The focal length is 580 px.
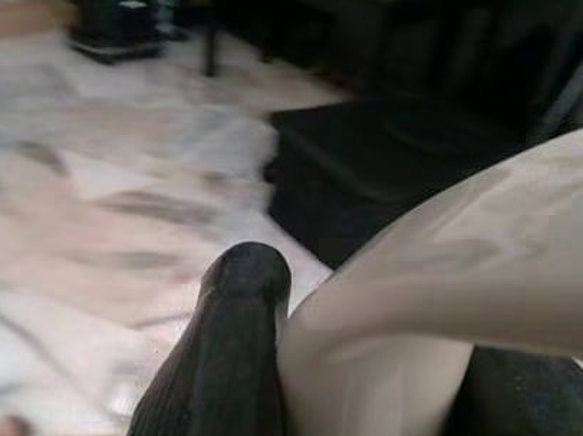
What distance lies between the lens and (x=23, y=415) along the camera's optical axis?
0.822 meters

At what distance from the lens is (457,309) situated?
0.209 ft

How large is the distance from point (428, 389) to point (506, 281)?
0.014 meters

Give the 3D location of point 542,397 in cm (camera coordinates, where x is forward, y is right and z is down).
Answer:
(6.1, 2.6, 1.9)

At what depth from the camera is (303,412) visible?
0.063m

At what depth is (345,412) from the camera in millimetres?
62

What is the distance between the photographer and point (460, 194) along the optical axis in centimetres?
6.9

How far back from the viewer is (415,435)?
0.067 meters

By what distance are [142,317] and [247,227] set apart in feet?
1.120

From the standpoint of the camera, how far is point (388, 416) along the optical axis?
2.50 inches

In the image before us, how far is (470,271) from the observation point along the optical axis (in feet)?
0.213

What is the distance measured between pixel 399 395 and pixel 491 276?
0.016 meters

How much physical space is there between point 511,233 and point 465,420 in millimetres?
21

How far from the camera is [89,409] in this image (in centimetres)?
84.7

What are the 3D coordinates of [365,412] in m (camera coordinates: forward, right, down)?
(0.063, 0.008, 0.021)

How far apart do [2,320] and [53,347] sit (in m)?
0.113

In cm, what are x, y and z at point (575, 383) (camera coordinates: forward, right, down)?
(6.3, 3.0, 1.8)
